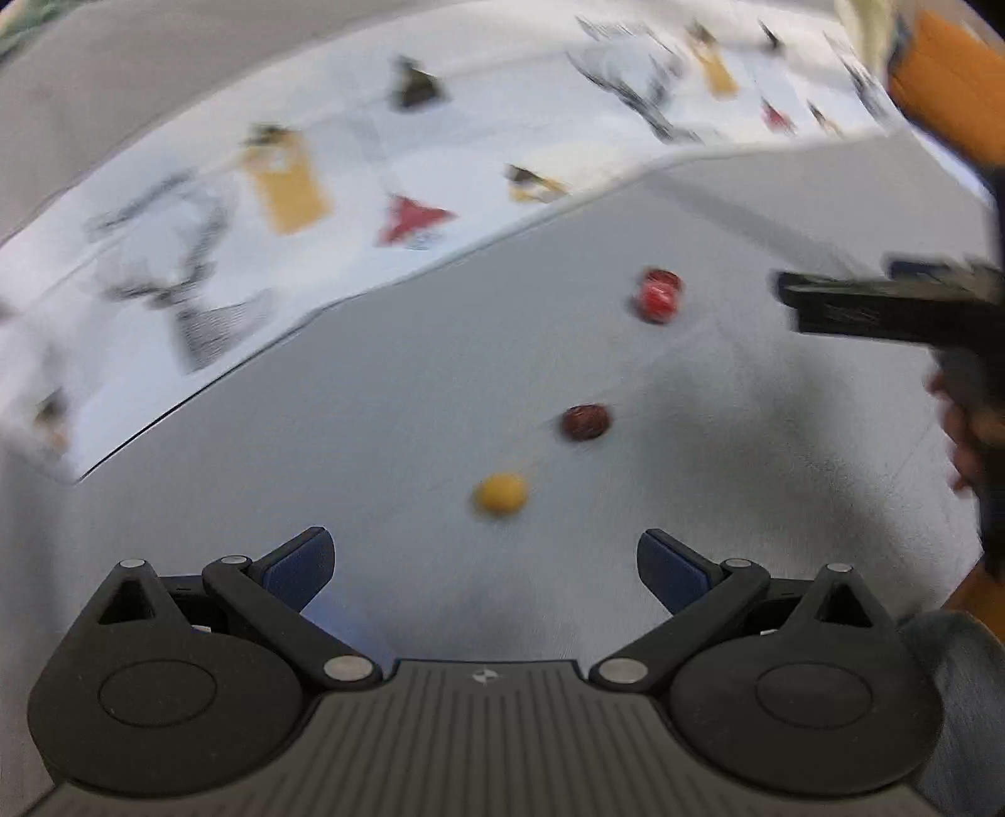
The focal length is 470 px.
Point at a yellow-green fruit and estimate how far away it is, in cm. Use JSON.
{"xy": [500, 494], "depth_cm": 27.1}
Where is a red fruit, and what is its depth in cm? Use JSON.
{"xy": [657, 299], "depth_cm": 33.8}
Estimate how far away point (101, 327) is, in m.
0.371
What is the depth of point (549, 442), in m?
0.302
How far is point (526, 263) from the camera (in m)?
0.402
